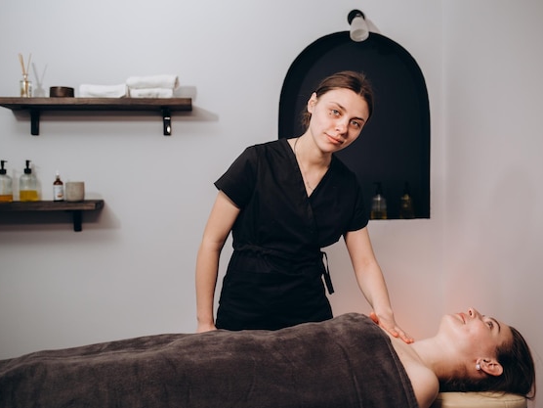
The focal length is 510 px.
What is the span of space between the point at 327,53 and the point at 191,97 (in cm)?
72

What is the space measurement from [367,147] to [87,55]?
1.44 m

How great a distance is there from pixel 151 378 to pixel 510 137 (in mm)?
1550

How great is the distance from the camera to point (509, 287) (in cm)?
191

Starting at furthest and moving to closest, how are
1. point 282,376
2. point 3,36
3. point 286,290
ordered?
point 3,36 → point 286,290 → point 282,376

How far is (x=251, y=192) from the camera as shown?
1.69 meters

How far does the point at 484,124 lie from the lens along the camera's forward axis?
84.6 inches

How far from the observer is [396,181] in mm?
2643

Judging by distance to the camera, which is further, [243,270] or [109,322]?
[109,322]

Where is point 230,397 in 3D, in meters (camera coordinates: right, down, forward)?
(-0.09, 0.44, 1.17)

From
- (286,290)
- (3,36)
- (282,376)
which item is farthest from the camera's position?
(3,36)

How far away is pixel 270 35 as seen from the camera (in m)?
2.48

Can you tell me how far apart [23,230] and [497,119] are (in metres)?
2.17

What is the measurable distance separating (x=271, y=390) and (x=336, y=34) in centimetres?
186

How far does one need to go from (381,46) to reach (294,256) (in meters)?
1.39

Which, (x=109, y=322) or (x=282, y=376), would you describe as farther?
(x=109, y=322)

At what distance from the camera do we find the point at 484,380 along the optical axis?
56.5 inches

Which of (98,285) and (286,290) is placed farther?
(98,285)

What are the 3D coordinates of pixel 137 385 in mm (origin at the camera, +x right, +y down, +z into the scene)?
(-301, 408, 1142)

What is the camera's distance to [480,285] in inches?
85.6

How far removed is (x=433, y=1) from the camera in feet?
8.37

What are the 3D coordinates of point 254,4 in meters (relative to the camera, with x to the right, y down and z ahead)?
(-0.08, -0.97, 2.46)

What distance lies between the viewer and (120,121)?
7.96 ft
